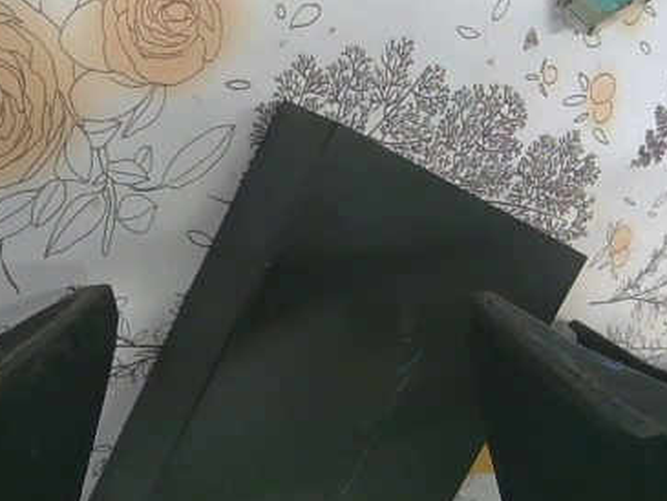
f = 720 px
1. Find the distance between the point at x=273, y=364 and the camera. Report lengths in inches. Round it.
6 inches
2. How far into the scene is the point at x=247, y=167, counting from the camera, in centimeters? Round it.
17 centimeters
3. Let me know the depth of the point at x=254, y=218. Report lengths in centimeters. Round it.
16 centimeters
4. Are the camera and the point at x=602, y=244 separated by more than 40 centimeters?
no
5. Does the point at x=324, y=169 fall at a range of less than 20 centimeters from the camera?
yes
